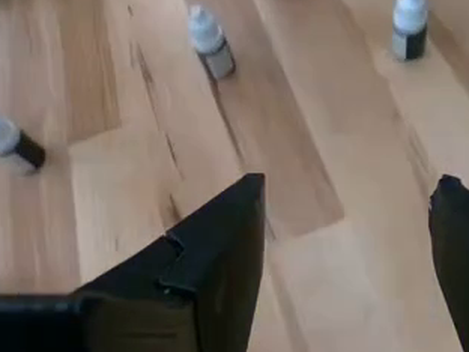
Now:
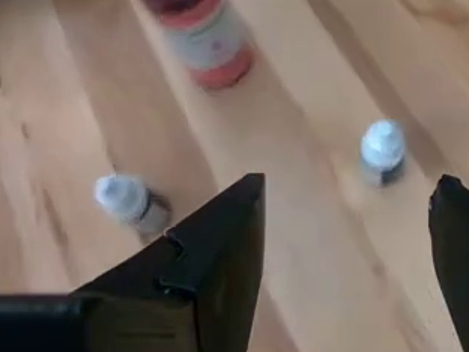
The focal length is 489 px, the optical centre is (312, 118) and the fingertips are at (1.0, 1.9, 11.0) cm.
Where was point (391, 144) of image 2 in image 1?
[418, 4]
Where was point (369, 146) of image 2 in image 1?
[399, 9]
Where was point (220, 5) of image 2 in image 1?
out of view
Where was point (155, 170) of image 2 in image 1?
[231, 42]
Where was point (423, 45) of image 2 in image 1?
out of view
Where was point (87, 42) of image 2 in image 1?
out of view
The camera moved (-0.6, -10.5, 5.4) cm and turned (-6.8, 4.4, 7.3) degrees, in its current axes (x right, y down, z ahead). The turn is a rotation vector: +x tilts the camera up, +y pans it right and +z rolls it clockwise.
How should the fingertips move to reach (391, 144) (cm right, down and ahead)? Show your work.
Same point in image 1: (418, 4)
Lens distortion: small
With the camera's turn undone = (418, 4) rotated by (6.8, -4.4, -7.3) degrees = (363, -68)
Parallax in y = -68 - 144 = -212 px
Pixels from centre = -68 - 118 = -186 px
Depth = (focal length * move down - pixels from centre * move ahead) / parallax = (489 * (-10.5) - (-186) * 5.4) / (-212) = (-5134.5 - (-1004.4)) / (-212) = -4130.1 / (-212) = 19.5 cm
Right of the camera = (x - centre x) * depth / focal length = (391 - 312) * 19.5 / 489 = 3.2 cm
Down from the camera = (y - centre y) * depth / focal length = (144 - 118) * 19.5 / 489 = 1.0 cm
Offset = (right, down, depth) - fingertips = (3.2, 1.0, 19.5) - (1.0, 1.9, 11.0) = (2.2, -0.9, 8.5) cm
Would the fingertips close on that exact spot? no
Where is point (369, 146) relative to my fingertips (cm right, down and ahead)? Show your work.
Same point in image 1: (399, 9)
Lens distortion: small
With the camera's turn undone = (399, 9) rotated by (6.8, -4.4, -7.3) degrees = (345, -61)
Parallax in y = -61 - 146 = -207 px
Pixels from centre = -61 - 118 = -179 px
Depth = (focal length * move down - pixels from centre * move ahead) / parallax = (489 * (-10.5) - (-179) * 5.4) / (-207) = (-5134.5 - (-966.6)) / (-207) = -4167.9 / (-207) = 20.1 cm
Right of the camera = (x - centre x) * depth / focal length = (369 - 312) * 20.1 / 489 = 2.3 cm
Down from the camera = (y - centre y) * depth / focal length = (146 - 118) * 20.1 / 489 = 1.2 cm
Offset = (right, down, depth) - fingertips = (2.3, 1.2, 20.1) - (1.0, 1.9, 11.0) = (1.3, -0.7, 9.1) cm
Would the fingertips close on that exact spot? no
